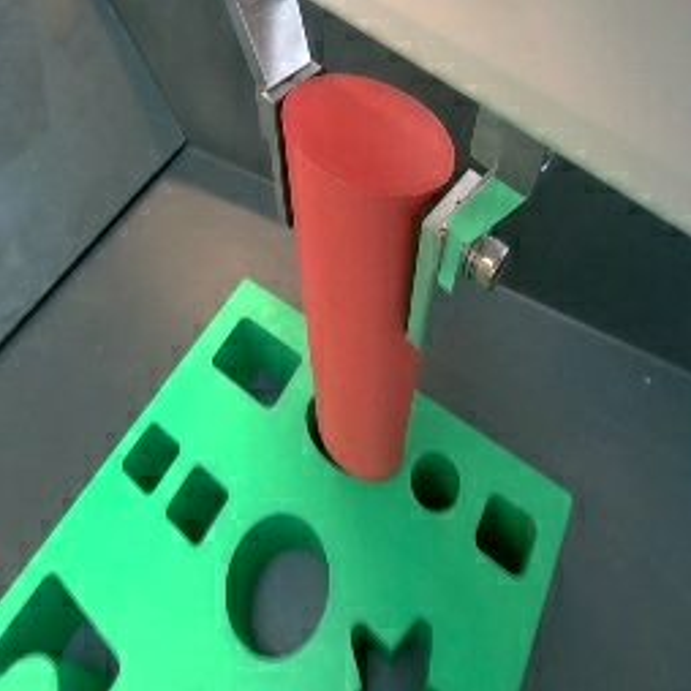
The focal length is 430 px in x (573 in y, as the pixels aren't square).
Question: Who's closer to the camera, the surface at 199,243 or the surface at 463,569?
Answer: the surface at 463,569

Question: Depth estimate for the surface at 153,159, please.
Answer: approximately 43.8 cm

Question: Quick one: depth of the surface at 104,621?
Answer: approximately 20.6 cm

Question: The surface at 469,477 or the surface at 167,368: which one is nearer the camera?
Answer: the surface at 469,477

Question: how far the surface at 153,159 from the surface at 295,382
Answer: approximately 29.5 cm

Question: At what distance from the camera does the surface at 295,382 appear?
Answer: approximately 26.2 cm

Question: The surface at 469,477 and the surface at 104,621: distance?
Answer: approximately 19.3 cm

